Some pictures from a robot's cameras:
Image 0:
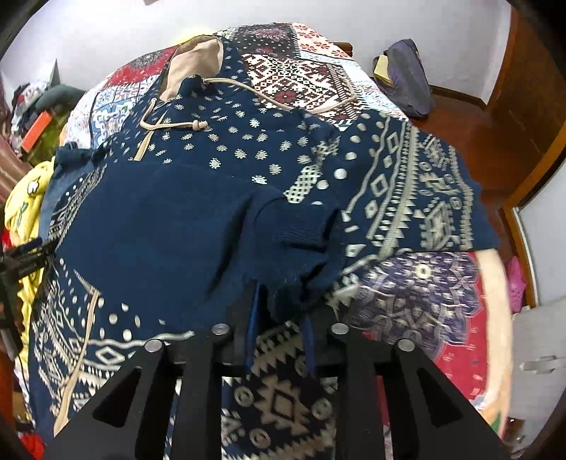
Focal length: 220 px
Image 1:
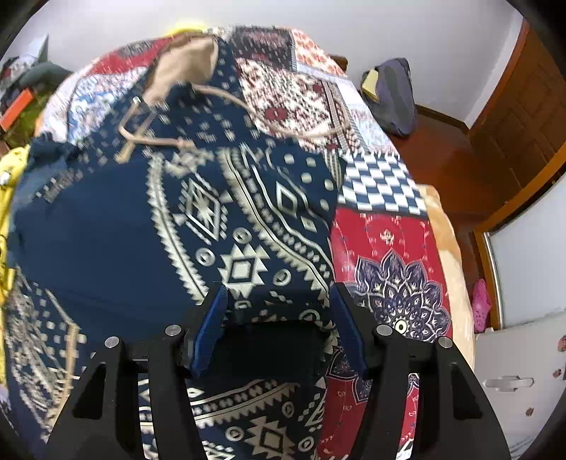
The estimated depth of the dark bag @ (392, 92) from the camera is eighty-seven centimetres.
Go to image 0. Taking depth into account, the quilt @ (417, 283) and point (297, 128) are seventeen centimetres apart.
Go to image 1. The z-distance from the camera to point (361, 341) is seven centimetres.
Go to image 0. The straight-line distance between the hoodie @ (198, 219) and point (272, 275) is seven centimetres.
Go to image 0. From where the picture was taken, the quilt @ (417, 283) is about eleven centimetres away.
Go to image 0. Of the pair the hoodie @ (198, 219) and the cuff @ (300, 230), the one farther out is the hoodie.
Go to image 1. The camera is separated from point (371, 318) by eight centimetres.
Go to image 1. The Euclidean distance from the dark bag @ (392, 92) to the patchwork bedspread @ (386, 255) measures one hundred nineteen centimetres.
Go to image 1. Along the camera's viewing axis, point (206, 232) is fourteen centimetres out.
